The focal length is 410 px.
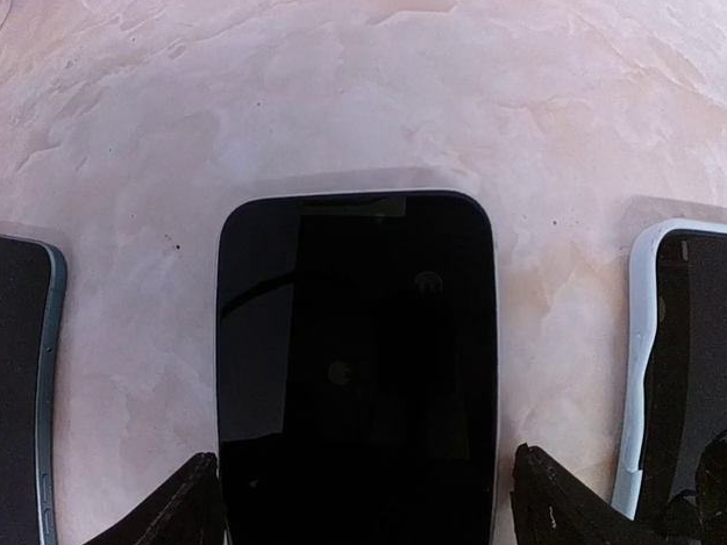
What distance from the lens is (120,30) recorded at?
0.127 m

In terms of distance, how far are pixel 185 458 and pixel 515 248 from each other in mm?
110

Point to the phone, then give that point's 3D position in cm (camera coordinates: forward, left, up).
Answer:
(357, 364), at (9.4, 0.1, -2.1)

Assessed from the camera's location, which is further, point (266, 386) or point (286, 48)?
point (286, 48)

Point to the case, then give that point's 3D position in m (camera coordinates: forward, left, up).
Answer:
[636,377], at (0.089, -0.072, -0.027)

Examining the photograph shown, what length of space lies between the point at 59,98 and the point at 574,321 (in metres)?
0.201

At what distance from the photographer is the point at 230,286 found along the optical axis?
0.326ft

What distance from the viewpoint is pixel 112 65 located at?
125mm

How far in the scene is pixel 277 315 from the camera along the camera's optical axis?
9.7cm

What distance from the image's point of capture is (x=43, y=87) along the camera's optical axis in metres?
0.127

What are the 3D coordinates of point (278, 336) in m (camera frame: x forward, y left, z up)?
(0.097, 0.020, -0.015)

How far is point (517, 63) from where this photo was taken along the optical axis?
11.4 centimetres

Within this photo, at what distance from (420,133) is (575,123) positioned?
0.049m

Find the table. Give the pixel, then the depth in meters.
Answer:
(339, 97), 0.115 meters

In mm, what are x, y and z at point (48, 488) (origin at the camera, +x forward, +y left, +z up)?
(100, 111, -76)

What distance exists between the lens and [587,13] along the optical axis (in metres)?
0.116

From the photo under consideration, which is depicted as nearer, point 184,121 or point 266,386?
point 266,386

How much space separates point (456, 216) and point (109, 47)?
0.150 meters

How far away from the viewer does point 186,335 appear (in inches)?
4.24
